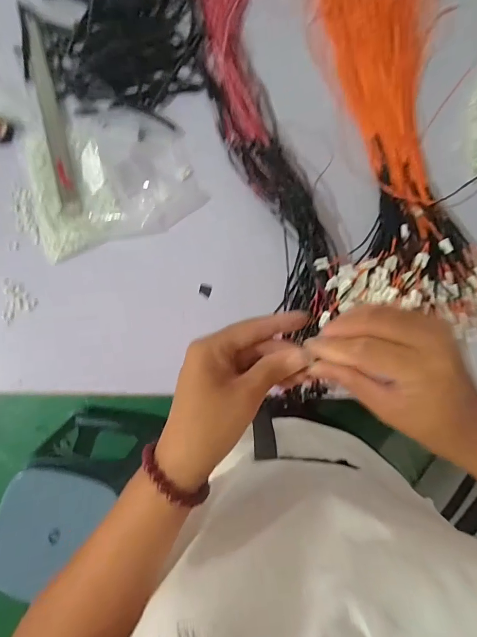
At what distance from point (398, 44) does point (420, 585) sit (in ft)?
2.296

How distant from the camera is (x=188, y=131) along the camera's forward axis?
563mm

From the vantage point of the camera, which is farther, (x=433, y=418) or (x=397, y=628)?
(x=433, y=418)

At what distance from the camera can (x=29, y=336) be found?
534 millimetres

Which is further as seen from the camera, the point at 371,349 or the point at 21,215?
the point at 21,215

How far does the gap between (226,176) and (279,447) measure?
0.389 metres

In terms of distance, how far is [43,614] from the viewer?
0.865 ft

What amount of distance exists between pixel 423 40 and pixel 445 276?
382 millimetres

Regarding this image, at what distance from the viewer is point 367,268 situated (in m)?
0.510

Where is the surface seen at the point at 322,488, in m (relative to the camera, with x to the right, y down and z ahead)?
(0.062, 0.127, 0.294)

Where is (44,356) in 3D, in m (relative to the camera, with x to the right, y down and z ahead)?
(-0.284, 0.055, 0.540)

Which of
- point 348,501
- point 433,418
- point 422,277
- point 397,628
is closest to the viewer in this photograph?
point 397,628

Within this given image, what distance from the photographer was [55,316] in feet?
1.775

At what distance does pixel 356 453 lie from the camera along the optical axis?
1.423ft

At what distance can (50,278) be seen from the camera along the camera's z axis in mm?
536

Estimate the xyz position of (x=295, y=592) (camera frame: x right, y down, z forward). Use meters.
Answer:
(0.029, 0.139, 0.202)

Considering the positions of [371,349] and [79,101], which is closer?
[371,349]

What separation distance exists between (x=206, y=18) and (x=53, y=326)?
524 mm

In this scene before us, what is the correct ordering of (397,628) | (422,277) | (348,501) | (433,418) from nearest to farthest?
(397,628)
(433,418)
(348,501)
(422,277)

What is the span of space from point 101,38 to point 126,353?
485 millimetres

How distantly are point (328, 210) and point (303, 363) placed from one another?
1.278ft

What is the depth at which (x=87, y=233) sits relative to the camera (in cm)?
53.6

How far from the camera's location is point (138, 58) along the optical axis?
54.9cm
